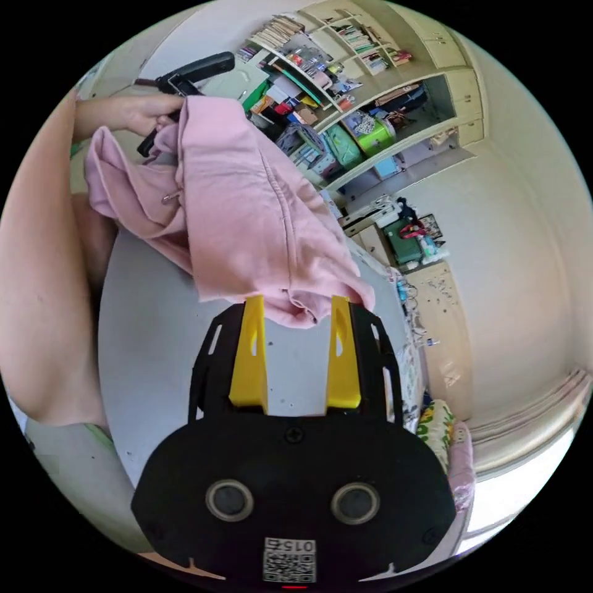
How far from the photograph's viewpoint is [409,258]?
1952 mm

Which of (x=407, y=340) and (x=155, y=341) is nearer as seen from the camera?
(x=155, y=341)

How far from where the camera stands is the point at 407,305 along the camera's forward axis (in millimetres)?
1681

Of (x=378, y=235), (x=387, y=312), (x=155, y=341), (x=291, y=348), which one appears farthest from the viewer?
(x=378, y=235)

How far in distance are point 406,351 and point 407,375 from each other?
0.215 m

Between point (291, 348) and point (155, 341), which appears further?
point (291, 348)

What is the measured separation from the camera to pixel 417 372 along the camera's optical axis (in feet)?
4.999

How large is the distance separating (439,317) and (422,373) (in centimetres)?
77.2

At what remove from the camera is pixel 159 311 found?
0.186 meters

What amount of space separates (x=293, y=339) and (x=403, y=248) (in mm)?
2206

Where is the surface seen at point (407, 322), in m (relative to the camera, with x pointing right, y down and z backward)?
(1.167, 0.214, -1.684)

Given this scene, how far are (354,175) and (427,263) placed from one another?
161.9 centimetres

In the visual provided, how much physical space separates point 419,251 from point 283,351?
2238mm

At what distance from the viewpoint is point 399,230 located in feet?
6.416

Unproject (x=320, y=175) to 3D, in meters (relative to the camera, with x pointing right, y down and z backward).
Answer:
(0.315, -1.902, -2.243)

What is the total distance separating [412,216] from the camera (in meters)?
1.844

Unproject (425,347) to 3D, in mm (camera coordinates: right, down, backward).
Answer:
(1702, 613, -1982)

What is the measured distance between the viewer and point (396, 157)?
1.995 m

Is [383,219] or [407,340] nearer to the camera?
[407,340]

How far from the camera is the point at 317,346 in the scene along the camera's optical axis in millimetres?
410

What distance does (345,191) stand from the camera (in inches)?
108.94

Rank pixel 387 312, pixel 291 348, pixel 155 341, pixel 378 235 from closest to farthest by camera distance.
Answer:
pixel 155 341 < pixel 291 348 < pixel 387 312 < pixel 378 235

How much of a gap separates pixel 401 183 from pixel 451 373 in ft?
9.580
